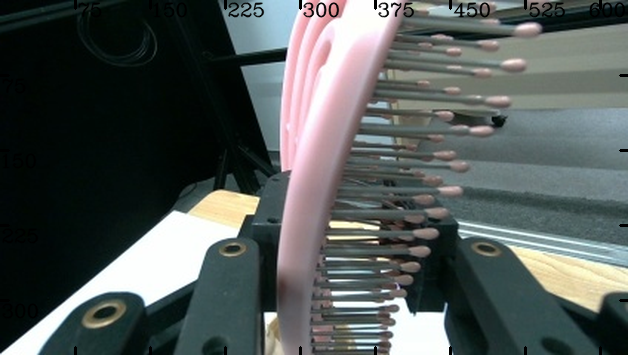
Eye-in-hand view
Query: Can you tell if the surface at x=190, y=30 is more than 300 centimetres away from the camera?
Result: no
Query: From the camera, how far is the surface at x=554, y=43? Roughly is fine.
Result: around 100 centimetres
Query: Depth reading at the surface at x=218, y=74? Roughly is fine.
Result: around 139 centimetres
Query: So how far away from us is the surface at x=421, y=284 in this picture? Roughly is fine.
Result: around 8 centimetres
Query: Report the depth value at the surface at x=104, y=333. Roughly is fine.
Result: around 5 centimetres
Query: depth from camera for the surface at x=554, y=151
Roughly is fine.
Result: around 143 centimetres
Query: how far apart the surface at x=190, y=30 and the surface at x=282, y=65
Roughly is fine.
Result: around 42 centimetres
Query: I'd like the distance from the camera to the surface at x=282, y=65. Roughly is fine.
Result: around 151 centimetres
